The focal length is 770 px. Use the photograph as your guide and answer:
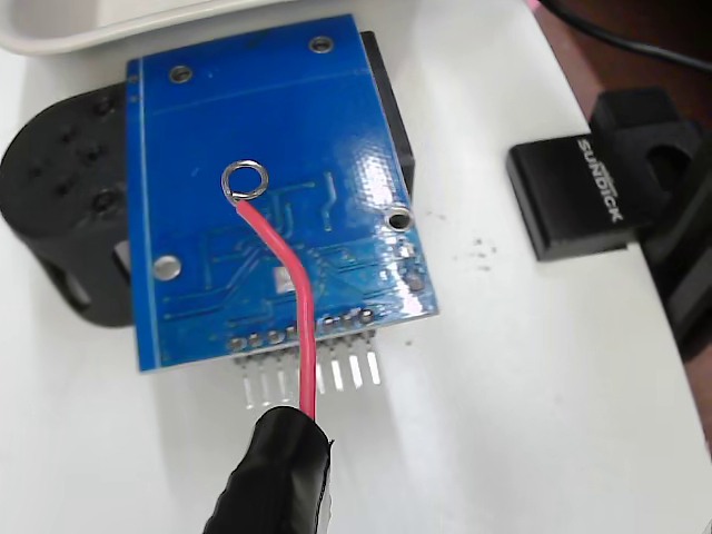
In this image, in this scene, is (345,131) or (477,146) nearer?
(345,131)

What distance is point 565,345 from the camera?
289 mm

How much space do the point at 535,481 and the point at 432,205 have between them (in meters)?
0.122

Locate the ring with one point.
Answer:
(244,179)

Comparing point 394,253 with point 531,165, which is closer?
point 394,253

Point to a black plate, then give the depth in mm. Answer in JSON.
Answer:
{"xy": [55, 221], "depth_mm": 234}

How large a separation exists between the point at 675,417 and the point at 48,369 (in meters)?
0.253

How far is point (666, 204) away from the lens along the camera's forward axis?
0.285 m

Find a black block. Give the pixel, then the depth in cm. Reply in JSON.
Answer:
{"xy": [577, 195], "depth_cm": 30.5}

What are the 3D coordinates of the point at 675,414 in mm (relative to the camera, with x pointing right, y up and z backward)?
(117, -57, -274)

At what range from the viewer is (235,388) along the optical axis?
28.3 cm

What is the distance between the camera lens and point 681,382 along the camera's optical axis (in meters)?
0.280

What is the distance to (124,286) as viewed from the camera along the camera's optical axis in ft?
0.884

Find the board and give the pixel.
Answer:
(267,145)

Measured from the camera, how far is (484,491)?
0.864 feet

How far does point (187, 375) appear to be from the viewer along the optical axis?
0.286 m

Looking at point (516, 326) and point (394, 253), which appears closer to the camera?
point (394, 253)

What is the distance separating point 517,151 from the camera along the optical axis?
1.031 feet

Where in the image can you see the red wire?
[306,323]

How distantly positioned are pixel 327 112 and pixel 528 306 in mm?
112

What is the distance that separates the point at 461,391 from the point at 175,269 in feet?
0.389

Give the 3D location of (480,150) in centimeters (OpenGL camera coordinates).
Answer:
(4.5, 5.2, -33.1)

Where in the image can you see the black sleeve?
[276,474]
